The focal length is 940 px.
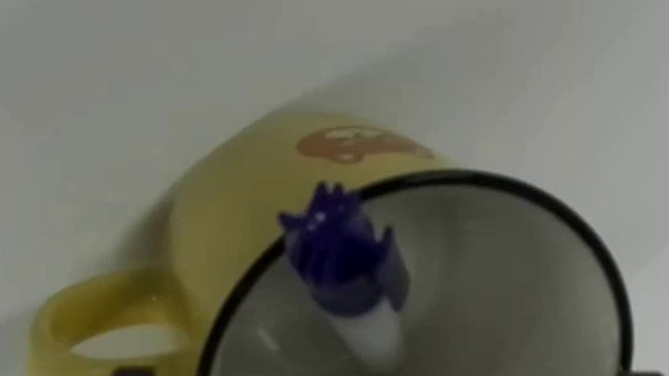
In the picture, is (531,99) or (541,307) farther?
(531,99)

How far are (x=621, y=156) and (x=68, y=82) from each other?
0.166 m

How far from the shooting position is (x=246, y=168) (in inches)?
8.94

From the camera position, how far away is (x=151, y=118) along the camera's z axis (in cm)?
24.8

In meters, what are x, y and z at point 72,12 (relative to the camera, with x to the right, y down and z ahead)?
(-0.066, -0.044, 0.234)

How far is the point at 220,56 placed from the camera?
0.819 ft

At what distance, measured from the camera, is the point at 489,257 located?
22.9 centimetres

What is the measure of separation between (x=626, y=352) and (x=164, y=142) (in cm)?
12.6

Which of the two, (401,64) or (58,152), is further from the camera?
(401,64)

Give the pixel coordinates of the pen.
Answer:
(344, 257)

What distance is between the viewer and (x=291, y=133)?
0.242 metres

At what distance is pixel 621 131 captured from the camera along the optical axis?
29.6 cm

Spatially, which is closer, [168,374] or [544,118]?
[168,374]

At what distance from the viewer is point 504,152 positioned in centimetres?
28.6

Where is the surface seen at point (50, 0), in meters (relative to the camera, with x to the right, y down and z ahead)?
(-0.070, -0.046, 0.231)

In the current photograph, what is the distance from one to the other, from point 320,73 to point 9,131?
0.084 metres

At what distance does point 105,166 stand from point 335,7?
0.243 feet

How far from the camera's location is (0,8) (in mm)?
228
